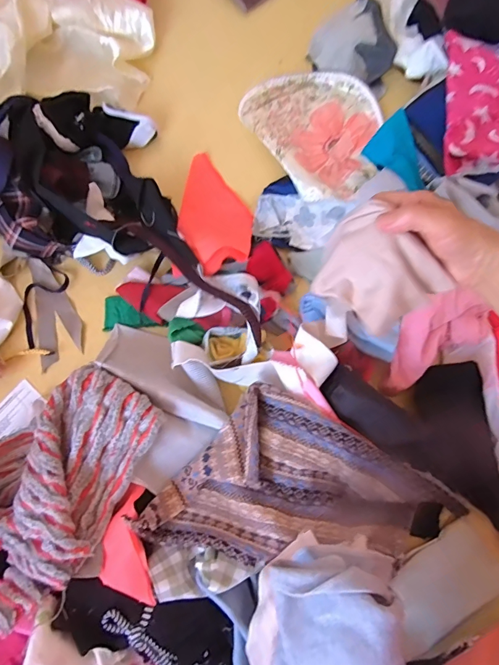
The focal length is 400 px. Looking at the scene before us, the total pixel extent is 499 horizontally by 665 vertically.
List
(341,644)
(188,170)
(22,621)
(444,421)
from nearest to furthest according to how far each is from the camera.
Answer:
(341,644), (22,621), (444,421), (188,170)

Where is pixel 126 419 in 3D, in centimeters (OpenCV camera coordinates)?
(-15.3, 10.9, 49.8)

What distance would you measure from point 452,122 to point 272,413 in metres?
0.478

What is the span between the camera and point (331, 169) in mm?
648

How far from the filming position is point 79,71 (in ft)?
2.265

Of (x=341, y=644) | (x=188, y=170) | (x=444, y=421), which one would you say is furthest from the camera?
(x=188, y=170)

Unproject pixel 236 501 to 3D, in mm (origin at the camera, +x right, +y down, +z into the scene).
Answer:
(-15, 205, 484)

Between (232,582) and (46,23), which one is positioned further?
(46,23)

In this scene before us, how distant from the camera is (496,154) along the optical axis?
55.0 cm

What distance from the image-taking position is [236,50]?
0.713 meters

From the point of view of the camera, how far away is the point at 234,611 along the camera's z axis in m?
0.443

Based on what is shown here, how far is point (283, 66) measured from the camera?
28.13 inches

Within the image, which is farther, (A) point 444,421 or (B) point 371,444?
(A) point 444,421

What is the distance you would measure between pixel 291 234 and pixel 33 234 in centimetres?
38.2

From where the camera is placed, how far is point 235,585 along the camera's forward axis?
0.446 metres

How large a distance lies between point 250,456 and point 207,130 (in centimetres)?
54.8

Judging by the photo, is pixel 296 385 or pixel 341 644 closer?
pixel 341 644

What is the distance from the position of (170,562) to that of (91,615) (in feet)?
0.334

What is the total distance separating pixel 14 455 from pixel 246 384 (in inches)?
13.13

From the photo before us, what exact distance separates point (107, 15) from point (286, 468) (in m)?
0.790

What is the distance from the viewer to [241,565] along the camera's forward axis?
0.452 meters

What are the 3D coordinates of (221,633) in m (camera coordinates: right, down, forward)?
(-0.031, 0.338, 0.447)

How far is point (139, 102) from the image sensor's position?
70.0 centimetres
